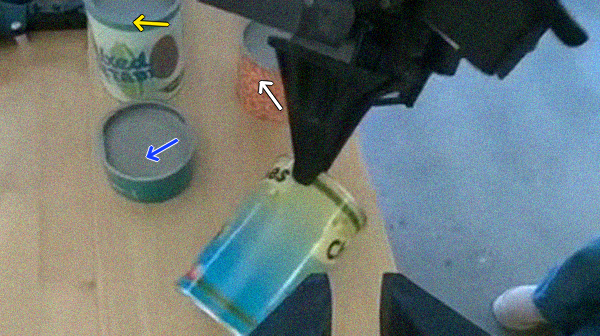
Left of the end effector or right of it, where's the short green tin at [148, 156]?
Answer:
Left
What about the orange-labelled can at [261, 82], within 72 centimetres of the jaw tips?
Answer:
Yes
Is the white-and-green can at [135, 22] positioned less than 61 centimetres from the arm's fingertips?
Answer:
Yes
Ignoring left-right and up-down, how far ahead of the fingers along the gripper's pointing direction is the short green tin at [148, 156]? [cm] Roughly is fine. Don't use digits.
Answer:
Twenty-five centimetres
